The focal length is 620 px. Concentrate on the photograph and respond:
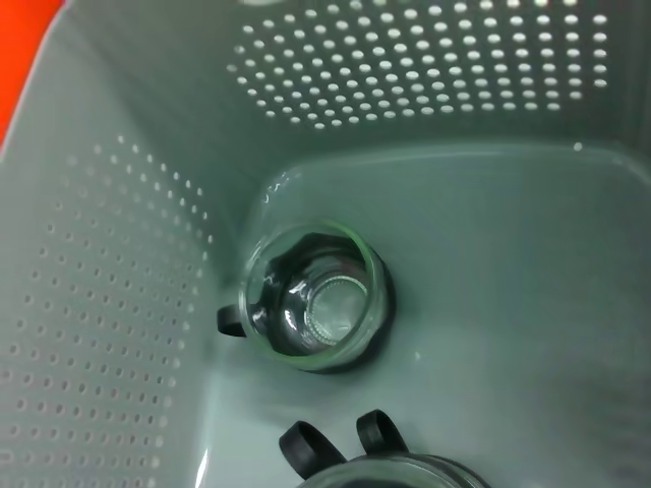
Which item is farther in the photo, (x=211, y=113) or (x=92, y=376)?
(x=211, y=113)

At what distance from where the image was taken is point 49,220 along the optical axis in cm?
25.8

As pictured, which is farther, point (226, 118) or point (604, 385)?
point (226, 118)

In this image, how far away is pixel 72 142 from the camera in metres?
0.266

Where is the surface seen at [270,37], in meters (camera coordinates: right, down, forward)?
(-0.022, -0.095, 0.279)

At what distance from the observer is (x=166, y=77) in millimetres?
291

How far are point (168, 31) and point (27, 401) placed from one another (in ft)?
0.542

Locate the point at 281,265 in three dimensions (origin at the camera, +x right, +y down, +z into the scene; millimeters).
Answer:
(-20, 9, 329)

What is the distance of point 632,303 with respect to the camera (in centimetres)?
27.8

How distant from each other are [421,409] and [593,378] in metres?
0.078

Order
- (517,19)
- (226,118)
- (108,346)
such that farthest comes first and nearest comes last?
1. (226,118)
2. (108,346)
3. (517,19)

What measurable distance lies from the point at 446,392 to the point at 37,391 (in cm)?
18.1

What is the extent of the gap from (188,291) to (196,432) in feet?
0.259

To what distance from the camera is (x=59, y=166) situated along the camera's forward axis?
261mm

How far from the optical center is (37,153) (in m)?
0.253

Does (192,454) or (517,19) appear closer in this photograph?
(517,19)

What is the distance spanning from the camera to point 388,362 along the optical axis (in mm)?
316

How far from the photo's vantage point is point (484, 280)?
308 millimetres

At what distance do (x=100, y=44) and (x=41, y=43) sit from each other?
0.026m

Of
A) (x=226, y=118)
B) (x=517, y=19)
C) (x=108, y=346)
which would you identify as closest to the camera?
(x=517, y=19)

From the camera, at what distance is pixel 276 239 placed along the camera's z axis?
0.324m

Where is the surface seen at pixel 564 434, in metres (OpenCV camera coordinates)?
(0.107, 0.082, 0.274)

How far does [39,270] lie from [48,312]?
1.8cm
